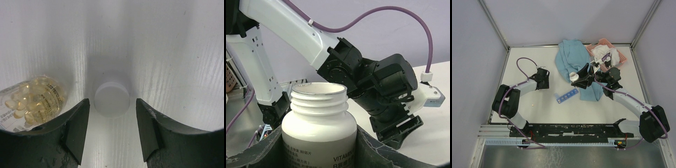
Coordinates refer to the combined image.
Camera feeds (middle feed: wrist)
Operator: Is the bottle located at 318,142 less than 0.1 metres from where the fingers end?
Robot: Yes.
